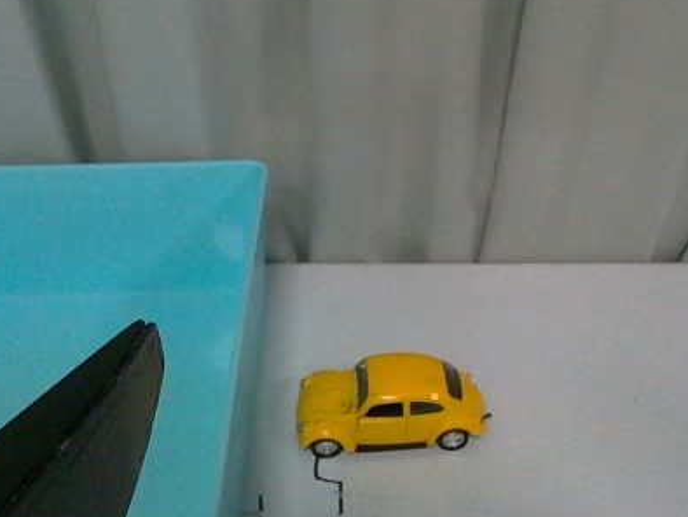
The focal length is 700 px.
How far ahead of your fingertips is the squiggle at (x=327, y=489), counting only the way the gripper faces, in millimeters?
159
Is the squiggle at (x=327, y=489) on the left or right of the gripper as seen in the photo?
left
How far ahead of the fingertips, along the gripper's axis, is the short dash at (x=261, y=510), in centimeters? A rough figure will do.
15
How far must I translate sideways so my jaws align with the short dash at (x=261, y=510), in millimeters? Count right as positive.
-64
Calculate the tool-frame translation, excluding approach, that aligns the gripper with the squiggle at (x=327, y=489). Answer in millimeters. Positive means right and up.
(-30, -257)
